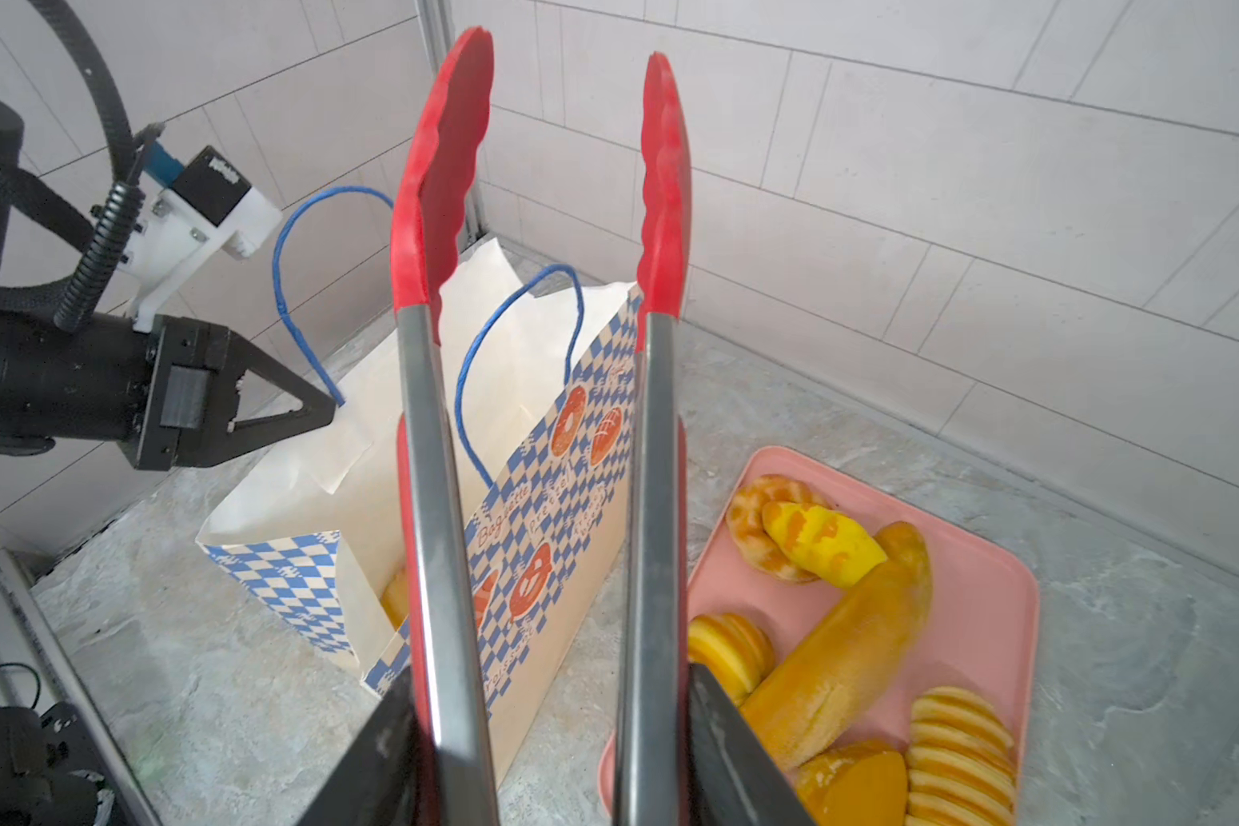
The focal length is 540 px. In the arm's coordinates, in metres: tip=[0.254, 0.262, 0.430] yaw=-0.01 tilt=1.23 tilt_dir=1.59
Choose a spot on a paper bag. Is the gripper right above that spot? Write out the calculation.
Paper bag: at (543, 453)
Going straight down, the gripper lands: below the image
Error right in the image ≈ -0.014 m
Error up in the image ≈ 0.170 m
Image right, in the arm's axes = (cos(yaw), sin(yaw)) = (cos(-0.01), sin(-0.01)) = (1.000, -0.010)
Image up, in the arm's axes = (-sin(yaw), cos(yaw)) = (0.010, 1.000)
Move = error right × image right + error up × image up = -0.014 × (1.000, -0.010) + 0.170 × (0.010, 1.000) = (-0.012, 0.170) m
Goal = tip + move = (0.254, 0.262) + (-0.012, 0.170) = (0.242, 0.432) m
Distance to move = √((-0.012)² + 0.170²) = 0.170 m
Lined up (within 0.02 m)? 0.170 ≥ 0.02, so no
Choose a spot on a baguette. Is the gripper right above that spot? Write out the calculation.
Baguette: at (841, 644)
Going straight down, the gripper lands: below the image
Error right in the image ≈ 0.191 m
Error up in the image ≈ 0.115 m
Image right, in the arm's axes = (cos(yaw), sin(yaw)) = (cos(-0.01), sin(-0.01)) = (1.000, -0.010)
Image up, in the arm's axes = (-sin(yaw), cos(yaw)) = (0.010, 1.000)
Move = error right × image right + error up × image up = 0.191 × (1.000, -0.010) + 0.115 × (0.010, 1.000) = (0.192, 0.113) m
Goal = tip + move = (0.254, 0.262) + (0.192, 0.113) = (0.446, 0.375) m
Distance to move = √(0.192² + 0.113²) = 0.223 m
Lined up (within 0.02 m)? 0.223 ≥ 0.02, so no
